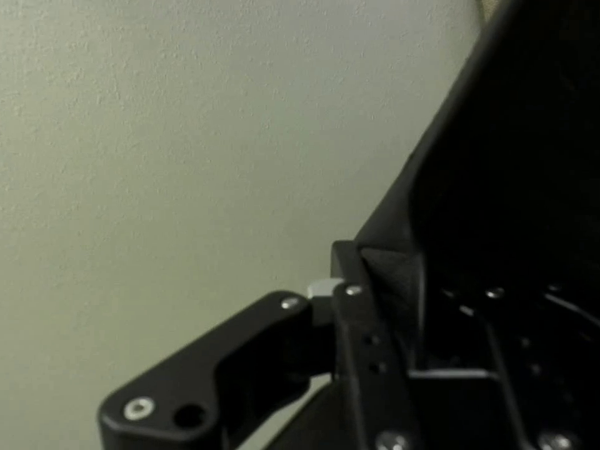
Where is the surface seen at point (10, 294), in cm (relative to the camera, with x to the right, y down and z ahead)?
(-41.7, 10.1, 64.7)

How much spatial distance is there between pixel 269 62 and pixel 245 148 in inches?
5.41

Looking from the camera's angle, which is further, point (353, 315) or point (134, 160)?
point (134, 160)

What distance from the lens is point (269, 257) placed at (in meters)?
0.830

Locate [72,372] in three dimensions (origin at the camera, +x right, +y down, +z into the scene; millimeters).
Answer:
(-369, 238, 728)

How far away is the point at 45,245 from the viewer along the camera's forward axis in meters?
0.648

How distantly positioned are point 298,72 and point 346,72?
89mm

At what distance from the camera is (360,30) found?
2.471ft

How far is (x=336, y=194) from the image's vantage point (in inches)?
33.39

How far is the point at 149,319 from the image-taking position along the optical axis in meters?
0.761

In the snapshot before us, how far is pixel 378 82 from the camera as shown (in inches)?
31.61

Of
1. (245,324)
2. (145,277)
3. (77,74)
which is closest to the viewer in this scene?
(245,324)

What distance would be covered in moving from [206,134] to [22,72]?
252 millimetres

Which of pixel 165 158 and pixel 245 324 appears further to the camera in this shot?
pixel 165 158

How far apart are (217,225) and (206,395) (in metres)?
0.684

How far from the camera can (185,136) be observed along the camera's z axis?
688 millimetres

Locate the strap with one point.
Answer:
(391, 219)

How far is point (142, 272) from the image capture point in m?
0.729
